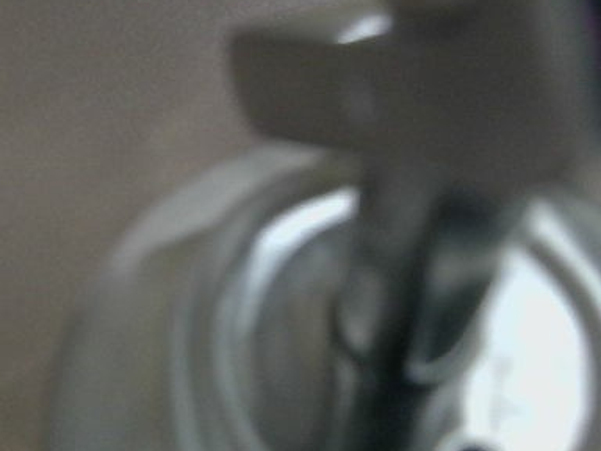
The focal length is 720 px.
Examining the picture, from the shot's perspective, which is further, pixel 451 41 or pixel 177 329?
pixel 177 329

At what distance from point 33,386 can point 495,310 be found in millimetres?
169

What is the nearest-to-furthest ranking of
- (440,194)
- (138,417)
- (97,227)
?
(440,194)
(138,417)
(97,227)

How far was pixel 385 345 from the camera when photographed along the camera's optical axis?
0.188 metres

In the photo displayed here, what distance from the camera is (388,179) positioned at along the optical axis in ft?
0.507

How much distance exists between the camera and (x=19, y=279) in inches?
10.09

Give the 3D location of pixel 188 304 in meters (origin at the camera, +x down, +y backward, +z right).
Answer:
(0.022, -0.203, -0.031)

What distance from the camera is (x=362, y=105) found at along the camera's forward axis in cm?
15.6

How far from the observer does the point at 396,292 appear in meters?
0.175

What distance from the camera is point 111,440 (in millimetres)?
197

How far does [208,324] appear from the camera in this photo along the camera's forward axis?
0.197 metres

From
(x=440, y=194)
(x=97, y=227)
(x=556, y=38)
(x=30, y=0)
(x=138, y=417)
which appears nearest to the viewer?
(x=556, y=38)

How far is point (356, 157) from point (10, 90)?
13.8 cm

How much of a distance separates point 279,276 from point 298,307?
0.033 ft

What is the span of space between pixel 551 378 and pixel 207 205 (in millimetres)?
133

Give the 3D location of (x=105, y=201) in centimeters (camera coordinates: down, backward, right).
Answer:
(-0.9, -26.5, -7.2)

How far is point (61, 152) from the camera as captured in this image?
0.829 ft

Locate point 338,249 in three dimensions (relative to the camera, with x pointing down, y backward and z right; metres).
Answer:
(0.006, -0.197, 0.010)

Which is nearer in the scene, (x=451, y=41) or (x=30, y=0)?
(x=451, y=41)

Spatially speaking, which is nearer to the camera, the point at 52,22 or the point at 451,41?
the point at 451,41

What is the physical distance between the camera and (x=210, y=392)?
0.623 feet

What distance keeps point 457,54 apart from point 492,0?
1.1 cm

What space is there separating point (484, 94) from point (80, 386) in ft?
0.475
